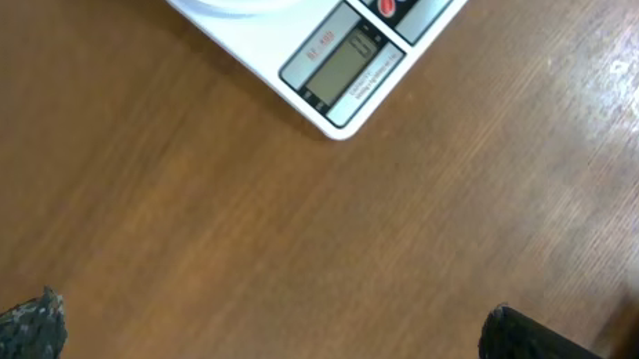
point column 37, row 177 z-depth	29.5 centimeters.
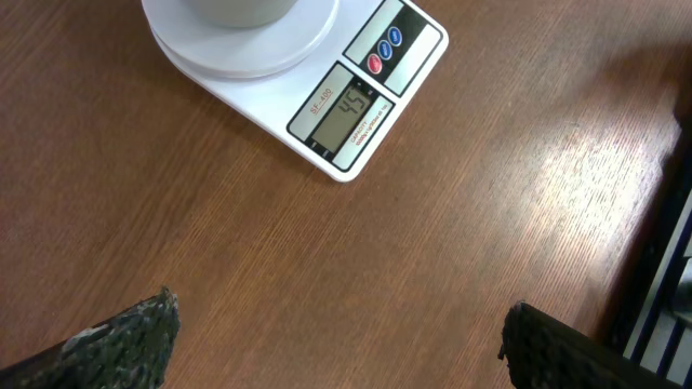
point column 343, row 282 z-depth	26.2 centimeters.
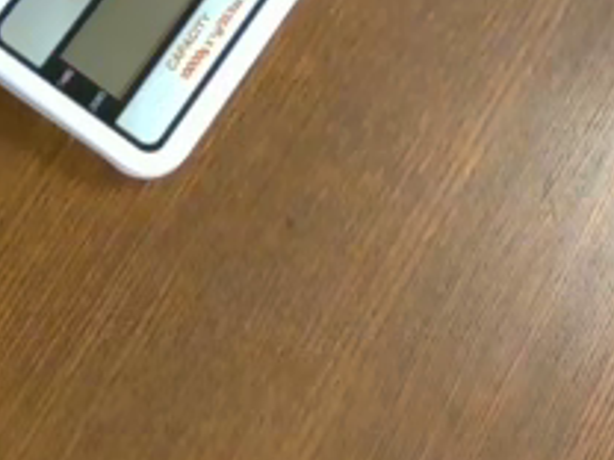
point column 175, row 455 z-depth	26.2 centimeters.
